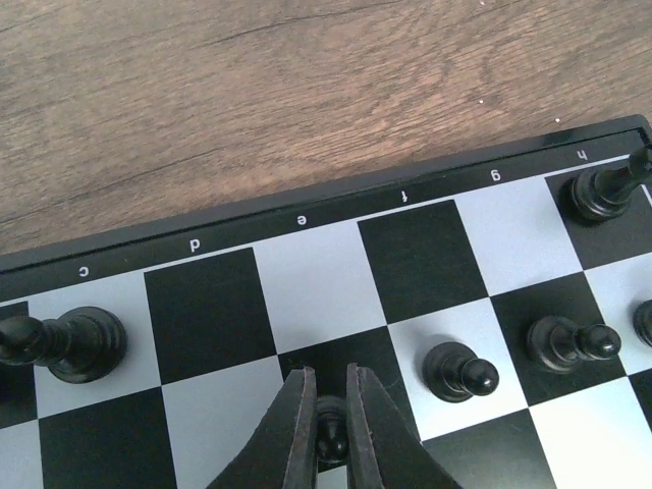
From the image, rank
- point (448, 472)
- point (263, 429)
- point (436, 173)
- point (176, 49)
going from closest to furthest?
point (263, 429) → point (448, 472) → point (436, 173) → point (176, 49)

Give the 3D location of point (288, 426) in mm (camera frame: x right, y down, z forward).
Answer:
(-7, 29, 65)

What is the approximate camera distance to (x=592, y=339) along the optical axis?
3.68 inches

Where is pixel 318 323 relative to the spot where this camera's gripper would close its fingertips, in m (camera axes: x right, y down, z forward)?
(-0.004, -0.014, 0.017)

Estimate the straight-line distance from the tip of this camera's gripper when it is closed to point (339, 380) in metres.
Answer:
0.013

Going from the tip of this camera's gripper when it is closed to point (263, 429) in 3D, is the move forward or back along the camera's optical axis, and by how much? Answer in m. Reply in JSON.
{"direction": "back", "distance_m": 0.031}

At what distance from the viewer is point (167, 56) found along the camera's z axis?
0.498 feet

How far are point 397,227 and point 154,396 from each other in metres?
0.082

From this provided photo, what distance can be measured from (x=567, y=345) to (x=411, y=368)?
4.1 cm

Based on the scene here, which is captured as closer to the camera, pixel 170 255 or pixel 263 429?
pixel 263 429

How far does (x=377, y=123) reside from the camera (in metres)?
0.149

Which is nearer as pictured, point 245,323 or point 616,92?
point 245,323

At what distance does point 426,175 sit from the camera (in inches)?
4.94

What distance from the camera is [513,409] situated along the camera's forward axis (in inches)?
4.29

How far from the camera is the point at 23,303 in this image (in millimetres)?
109

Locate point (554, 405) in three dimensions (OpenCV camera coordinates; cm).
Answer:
(6.2, 4.4, 11.0)

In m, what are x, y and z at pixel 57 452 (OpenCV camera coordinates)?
(-0.069, 0.052, 0.100)

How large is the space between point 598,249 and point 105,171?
0.165 metres

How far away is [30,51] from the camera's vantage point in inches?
5.87

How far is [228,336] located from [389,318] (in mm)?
45

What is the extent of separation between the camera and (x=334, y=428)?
0.094 meters

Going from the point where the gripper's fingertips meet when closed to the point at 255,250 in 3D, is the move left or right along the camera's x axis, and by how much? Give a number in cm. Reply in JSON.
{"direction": "left", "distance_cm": 2.2}

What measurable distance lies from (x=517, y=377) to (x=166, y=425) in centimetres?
9.6

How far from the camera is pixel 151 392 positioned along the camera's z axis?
0.344 feet

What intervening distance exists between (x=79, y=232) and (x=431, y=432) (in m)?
0.126

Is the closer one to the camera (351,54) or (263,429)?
(263,429)

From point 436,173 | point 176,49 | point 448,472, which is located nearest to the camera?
point 448,472
